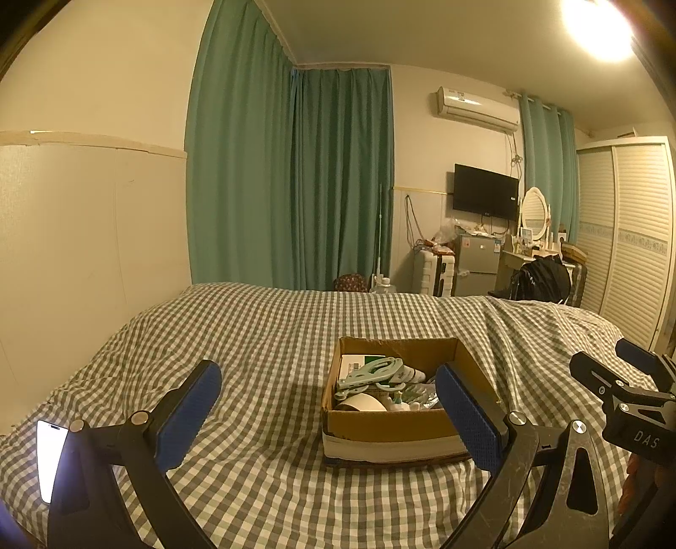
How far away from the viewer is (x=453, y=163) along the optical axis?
6.652ft

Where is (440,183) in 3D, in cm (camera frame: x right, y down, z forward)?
(104.1, -97.3, 210.5)

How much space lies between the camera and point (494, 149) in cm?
190.2

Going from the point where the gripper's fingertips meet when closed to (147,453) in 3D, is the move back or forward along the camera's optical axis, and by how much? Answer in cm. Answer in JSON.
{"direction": "back", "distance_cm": 8.2}

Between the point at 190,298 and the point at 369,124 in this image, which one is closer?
the point at 190,298

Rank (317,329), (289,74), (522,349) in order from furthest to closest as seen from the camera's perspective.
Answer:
1. (289,74)
2. (317,329)
3. (522,349)

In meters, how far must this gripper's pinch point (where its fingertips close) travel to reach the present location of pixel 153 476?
0.10

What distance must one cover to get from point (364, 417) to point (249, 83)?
165.2cm

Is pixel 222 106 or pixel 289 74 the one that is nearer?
pixel 222 106

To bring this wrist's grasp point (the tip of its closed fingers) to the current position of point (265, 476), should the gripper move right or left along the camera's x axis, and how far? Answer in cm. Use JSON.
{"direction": "left", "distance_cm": 7.0}

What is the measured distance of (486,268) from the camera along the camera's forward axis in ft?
6.16

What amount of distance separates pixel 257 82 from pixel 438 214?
72.96 inches

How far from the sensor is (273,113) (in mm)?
1586

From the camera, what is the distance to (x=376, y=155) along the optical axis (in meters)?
2.16

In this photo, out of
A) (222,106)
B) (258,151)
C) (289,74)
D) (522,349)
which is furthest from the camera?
(289,74)

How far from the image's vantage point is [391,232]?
230.6 cm

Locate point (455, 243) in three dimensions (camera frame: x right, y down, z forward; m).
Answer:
(1.074, -0.378, 1.978)

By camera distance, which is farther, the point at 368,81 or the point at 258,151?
the point at 368,81

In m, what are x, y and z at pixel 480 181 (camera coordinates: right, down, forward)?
(1.423, -0.993, 1.973)

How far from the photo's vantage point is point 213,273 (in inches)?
43.74

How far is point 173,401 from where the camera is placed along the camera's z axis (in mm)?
74

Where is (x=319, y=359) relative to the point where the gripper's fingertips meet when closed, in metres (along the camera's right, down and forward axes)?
(-0.016, 0.113, 0.399)

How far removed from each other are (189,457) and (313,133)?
2.55 m

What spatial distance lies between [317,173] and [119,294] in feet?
6.92

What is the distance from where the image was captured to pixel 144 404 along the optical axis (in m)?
0.31

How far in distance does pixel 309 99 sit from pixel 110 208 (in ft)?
7.59

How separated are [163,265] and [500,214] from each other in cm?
262.7
